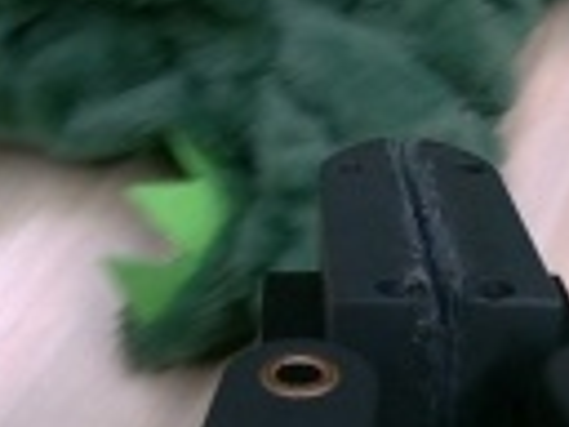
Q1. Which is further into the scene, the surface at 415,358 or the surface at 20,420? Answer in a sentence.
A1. The surface at 20,420 lies farther out.

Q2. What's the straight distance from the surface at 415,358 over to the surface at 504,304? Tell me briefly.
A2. ~0.009 m

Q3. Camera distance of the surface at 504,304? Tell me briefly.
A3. About 0.078 m.

